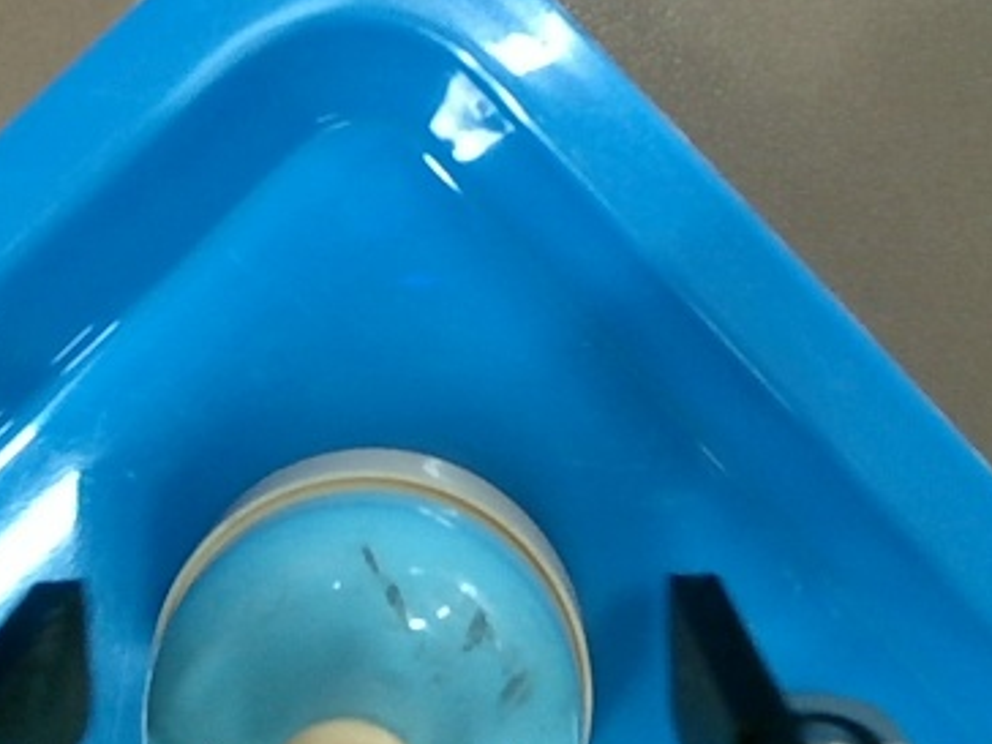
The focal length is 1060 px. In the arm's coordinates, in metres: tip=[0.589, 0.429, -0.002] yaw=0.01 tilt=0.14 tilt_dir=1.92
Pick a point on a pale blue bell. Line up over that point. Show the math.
Pale blue bell: pixel (372, 652)
Where the gripper would land: (378, 603)
Gap right in the picture ≈ 0.003 m
Gap up in the picture ≈ 0.007 m, ignoring height (the point only appears below the landing spot because of the viewpoint)
Picture right, in the arm's axes = (cos(yaw), sin(yaw)) = (cos(0.01), sin(0.01)) = (1.000, 0.010)
Picture up, in the arm's axes = (-sin(yaw), cos(yaw)) = (-0.010, 1.000)
Move = gap right × picture right + gap up × picture up = 0.003 × (1.000, 0.010) + 0.007 × (-0.010, 1.000) = (0.003, 0.007) m
Target = tip + move = (0.589, 0.429) + (0.003, 0.007) = (0.592, 0.436) m
Length of the move = √(0.003² + 0.007²) = 0.008 m
Lined up already (within 0.02 m)? 0.008 < 0.02, so yes
